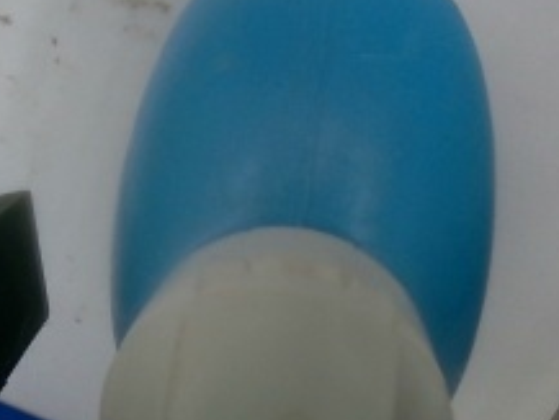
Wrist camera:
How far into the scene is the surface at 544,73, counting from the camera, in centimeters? 21.7 cm from the camera.
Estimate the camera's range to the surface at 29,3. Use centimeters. 22.2 cm, roughly.
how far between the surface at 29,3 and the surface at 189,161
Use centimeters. That's roughly 19.7 cm.
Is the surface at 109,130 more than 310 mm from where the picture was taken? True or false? False.
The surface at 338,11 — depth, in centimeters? About 7.1 cm from the camera.
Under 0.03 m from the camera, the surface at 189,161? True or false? False.
